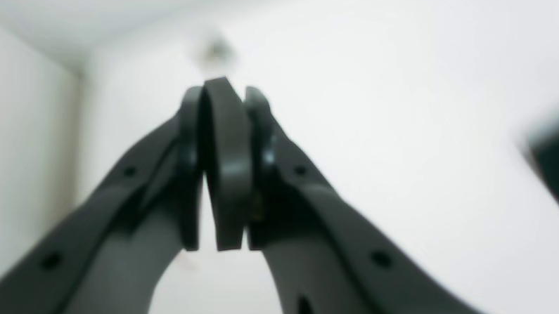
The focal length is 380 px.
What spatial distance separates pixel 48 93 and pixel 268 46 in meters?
0.484

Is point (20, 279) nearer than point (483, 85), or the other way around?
point (20, 279)

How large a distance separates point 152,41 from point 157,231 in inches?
22.20

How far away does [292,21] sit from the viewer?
502 mm

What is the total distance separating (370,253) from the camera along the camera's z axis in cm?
6.7

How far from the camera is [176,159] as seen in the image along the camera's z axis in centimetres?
8.9

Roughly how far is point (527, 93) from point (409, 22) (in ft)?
0.448

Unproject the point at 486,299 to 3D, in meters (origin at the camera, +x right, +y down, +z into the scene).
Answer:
(0.169, 0.118, 0.355)

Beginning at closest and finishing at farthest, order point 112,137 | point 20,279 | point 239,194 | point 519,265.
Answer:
1. point 20,279
2. point 239,194
3. point 519,265
4. point 112,137

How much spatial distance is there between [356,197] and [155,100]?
314 millimetres

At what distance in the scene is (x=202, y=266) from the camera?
1.445 feet

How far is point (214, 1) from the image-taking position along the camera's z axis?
1.851 feet

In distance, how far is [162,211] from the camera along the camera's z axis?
0.282 feet

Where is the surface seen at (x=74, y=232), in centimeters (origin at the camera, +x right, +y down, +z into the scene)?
(-3.6, 1.4, 6.4)

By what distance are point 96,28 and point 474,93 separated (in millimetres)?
602

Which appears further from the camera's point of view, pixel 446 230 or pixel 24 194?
pixel 24 194

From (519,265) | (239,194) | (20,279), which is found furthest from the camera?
(519,265)

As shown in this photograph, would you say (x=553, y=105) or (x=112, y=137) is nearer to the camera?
(x=553, y=105)

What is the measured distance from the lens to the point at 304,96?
46.2cm

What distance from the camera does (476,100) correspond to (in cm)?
40.1

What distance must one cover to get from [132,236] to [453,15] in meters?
0.449

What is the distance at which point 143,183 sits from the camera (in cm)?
7.8

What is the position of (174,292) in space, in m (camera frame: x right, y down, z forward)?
(-0.124, 0.158, 0.443)
